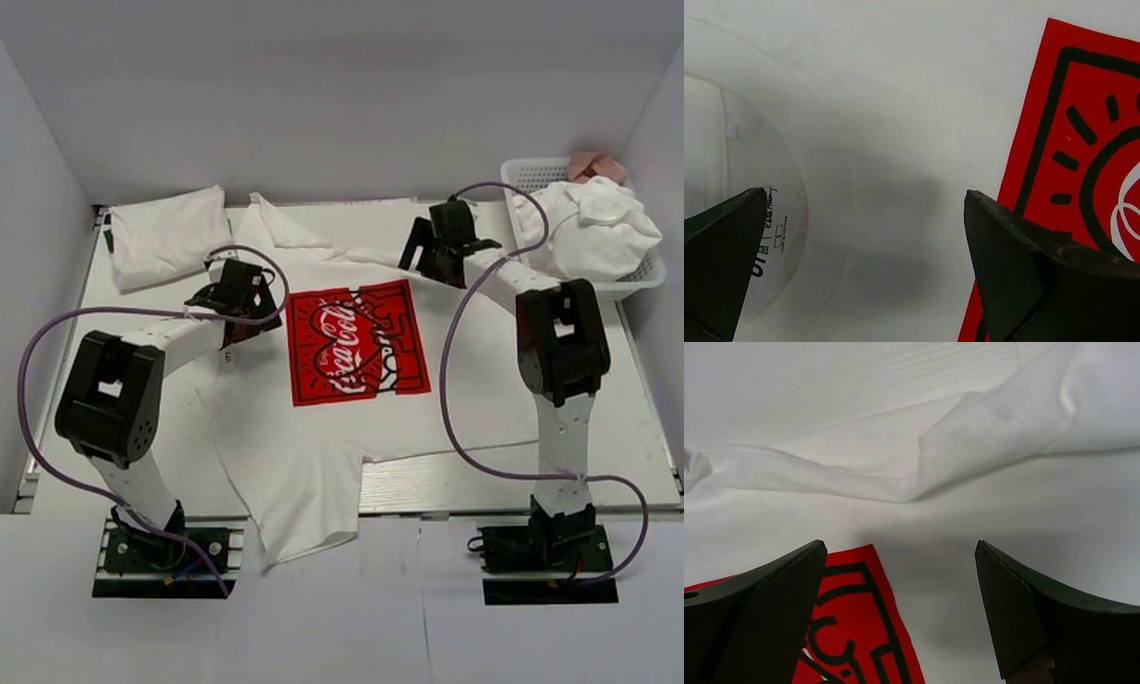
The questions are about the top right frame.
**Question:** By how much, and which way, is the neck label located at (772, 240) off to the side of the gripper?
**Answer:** 1.8 inches left

